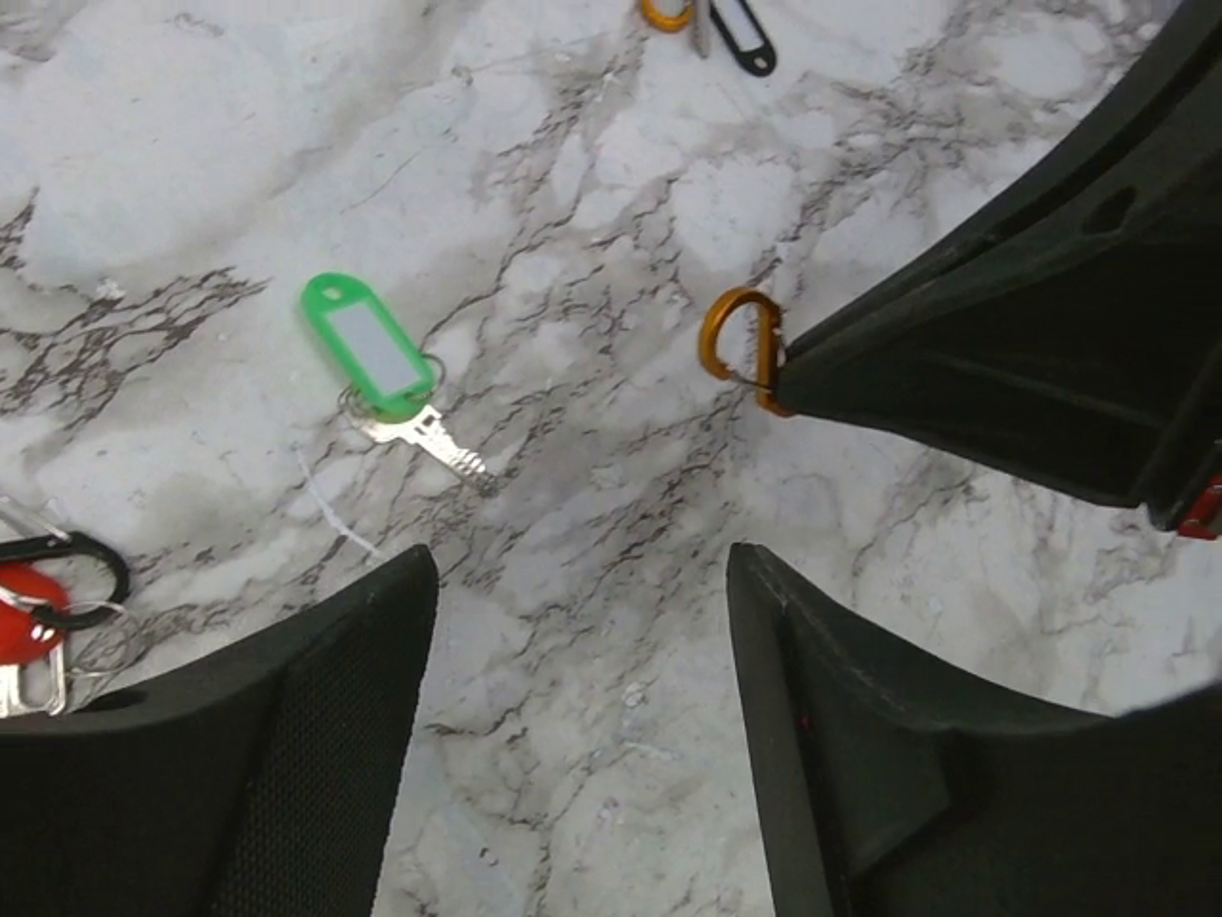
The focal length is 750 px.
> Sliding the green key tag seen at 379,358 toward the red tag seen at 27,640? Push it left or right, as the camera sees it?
left
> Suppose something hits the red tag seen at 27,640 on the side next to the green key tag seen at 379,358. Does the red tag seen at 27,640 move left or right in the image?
left
